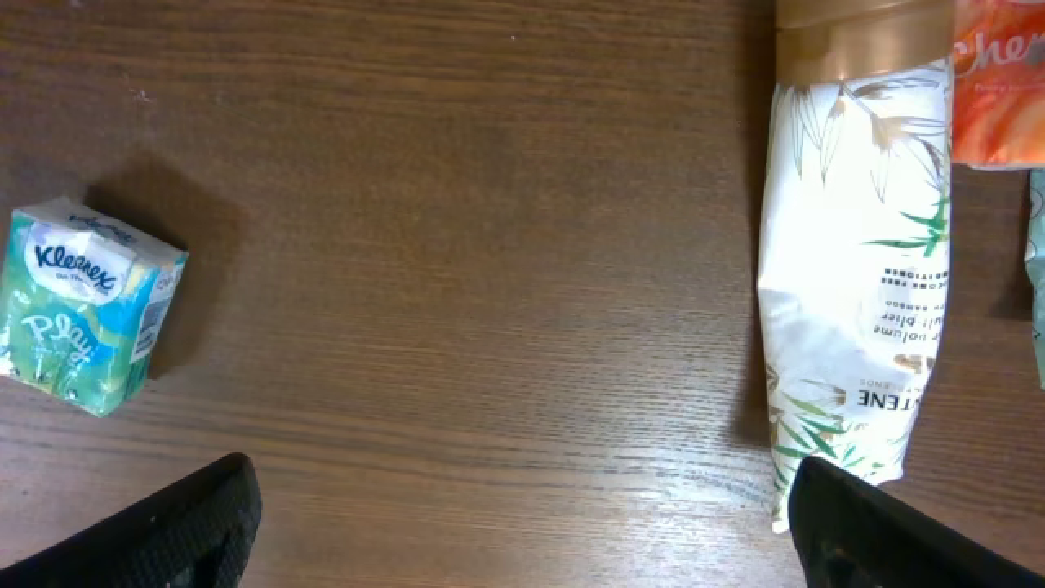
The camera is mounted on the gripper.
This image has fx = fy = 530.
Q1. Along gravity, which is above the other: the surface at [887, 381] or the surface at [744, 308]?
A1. surface at [887, 381]

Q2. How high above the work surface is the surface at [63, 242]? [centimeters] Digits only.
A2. 2.9

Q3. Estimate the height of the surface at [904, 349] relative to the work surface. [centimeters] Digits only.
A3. 4.1

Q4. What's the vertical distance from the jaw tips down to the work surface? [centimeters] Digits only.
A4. 13.7

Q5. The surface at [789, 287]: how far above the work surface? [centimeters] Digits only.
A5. 1.7

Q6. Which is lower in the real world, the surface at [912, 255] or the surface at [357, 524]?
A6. surface at [357, 524]

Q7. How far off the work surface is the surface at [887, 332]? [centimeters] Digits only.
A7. 3.9

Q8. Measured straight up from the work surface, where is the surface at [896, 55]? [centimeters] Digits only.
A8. 4.9

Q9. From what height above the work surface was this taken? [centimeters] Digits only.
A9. 21.7

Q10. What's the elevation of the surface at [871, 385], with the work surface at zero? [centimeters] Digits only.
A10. 3.7

